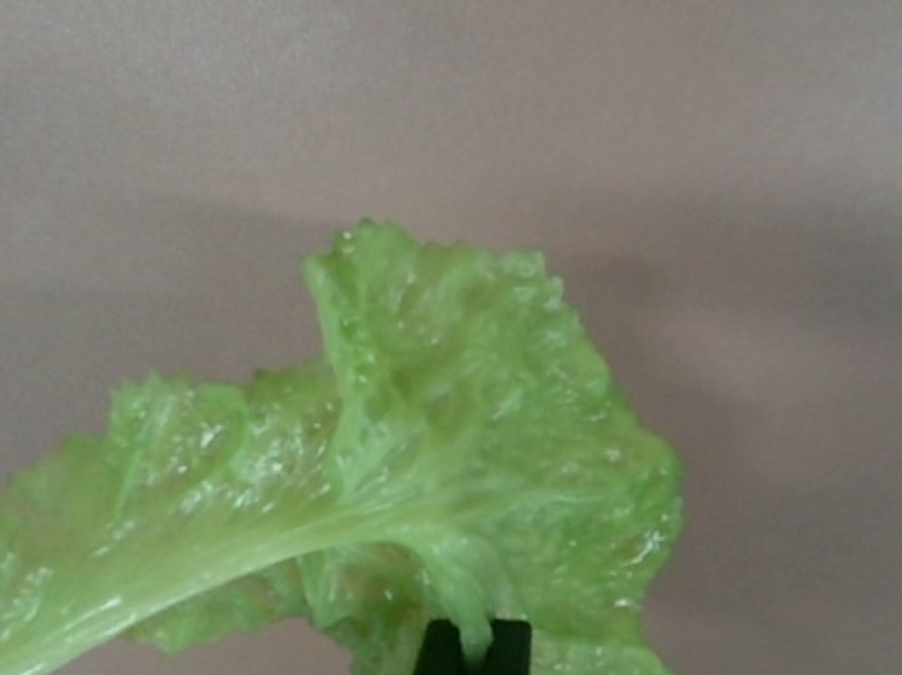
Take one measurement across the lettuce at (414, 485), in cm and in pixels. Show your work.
Physical span: about 12.3 cm
Edges: (13, 477), (678, 491)
Span in pixels = sqrt((678 - 13)^2 + (491 - 477)^2) = 665 px
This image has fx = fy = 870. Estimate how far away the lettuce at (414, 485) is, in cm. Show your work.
Depth = focal length * physical span / span in pixels = 870 * 12.3 / 665 = 16.1 cm
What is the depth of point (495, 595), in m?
0.165
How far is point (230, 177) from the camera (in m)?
0.243
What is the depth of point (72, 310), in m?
0.253
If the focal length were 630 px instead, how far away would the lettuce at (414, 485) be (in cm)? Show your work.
Depth = focal length * physical span / span in pixels = 630 * 12.3 / 665 = 11.7 cm
